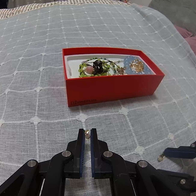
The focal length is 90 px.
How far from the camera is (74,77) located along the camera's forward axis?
6.30 inches

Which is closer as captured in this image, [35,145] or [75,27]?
[35,145]

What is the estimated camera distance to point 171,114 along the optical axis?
0.191 meters

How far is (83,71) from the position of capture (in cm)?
17.0

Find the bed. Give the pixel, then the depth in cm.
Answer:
(13, 75), 20.7 cm

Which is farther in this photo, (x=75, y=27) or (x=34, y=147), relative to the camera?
(x=75, y=27)

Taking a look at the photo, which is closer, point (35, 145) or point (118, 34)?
point (35, 145)

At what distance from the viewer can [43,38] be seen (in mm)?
362

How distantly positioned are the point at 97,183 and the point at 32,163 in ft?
0.296

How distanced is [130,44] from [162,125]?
0.344 meters

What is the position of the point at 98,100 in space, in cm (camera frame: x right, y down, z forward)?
(0.2, 0.5, 18.3)

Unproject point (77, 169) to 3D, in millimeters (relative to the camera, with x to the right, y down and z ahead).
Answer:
(-13, 49, 63)

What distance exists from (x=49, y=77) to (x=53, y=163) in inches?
7.42

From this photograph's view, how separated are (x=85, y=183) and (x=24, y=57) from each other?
1.108ft

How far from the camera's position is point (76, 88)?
0.146 meters

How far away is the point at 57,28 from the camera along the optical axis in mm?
436

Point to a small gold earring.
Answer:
(87, 133)

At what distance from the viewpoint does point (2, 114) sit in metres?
0.141

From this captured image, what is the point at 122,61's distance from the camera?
21.5 cm
